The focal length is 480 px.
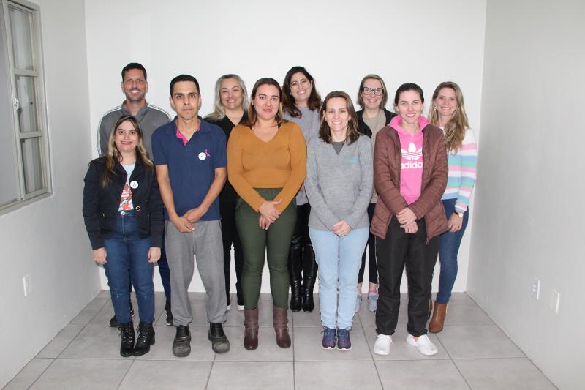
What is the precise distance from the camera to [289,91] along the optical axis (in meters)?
3.27

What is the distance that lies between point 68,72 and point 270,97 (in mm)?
1608

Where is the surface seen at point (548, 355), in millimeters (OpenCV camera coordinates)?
(1423, 893, 2682)

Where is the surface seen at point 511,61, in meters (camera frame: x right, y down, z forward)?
(1.46, -0.89, 3.22)

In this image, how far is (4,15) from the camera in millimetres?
2697

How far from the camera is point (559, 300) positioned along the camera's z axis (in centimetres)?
260

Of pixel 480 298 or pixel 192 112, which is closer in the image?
pixel 192 112

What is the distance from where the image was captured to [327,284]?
9.64 ft

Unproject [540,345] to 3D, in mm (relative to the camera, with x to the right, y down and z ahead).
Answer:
(1424, 860, 2771)

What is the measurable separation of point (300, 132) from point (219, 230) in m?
0.77

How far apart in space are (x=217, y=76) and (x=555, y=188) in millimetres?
2465

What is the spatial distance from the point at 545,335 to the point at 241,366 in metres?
1.74

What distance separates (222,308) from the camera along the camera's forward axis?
9.84ft

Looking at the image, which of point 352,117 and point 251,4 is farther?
point 251,4

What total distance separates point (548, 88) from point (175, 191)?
7.25 feet

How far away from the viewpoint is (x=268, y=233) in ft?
9.48

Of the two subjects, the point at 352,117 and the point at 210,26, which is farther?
the point at 210,26

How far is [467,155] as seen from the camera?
121 inches

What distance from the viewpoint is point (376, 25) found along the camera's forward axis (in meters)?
3.71

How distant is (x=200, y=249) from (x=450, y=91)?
1.85m

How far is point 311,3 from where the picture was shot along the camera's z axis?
369 cm
